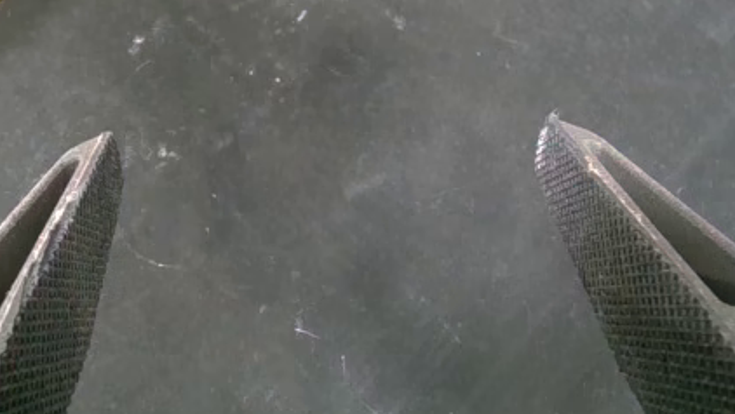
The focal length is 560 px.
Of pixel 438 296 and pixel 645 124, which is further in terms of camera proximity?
pixel 645 124

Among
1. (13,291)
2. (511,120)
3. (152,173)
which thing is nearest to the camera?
(13,291)

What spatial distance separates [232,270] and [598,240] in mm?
183

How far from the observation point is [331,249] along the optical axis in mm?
264

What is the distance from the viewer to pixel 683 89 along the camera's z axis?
0.297 metres

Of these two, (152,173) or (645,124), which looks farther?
(645,124)

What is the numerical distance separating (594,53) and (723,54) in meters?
0.066

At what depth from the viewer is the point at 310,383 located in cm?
26.0

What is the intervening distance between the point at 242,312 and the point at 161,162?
7.9 centimetres

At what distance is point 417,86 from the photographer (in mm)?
275

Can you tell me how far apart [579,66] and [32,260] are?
27.3 centimetres

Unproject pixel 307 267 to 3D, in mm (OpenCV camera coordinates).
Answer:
(-29, 28, 262)

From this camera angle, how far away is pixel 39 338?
0.243ft

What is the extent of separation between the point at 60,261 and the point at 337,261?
0.615 ft

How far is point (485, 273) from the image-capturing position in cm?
27.4

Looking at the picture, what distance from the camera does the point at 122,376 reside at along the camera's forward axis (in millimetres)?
246

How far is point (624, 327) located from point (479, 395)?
0.183 m

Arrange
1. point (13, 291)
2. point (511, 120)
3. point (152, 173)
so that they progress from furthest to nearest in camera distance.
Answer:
point (511, 120), point (152, 173), point (13, 291)

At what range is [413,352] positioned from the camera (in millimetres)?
268

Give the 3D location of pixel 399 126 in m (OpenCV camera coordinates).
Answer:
(0.014, -0.039, 0.273)

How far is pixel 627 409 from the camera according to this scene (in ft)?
0.931

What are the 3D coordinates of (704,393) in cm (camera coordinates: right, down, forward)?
(4.4, 2.5, 8.4)

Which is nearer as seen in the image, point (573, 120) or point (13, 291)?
point (13, 291)
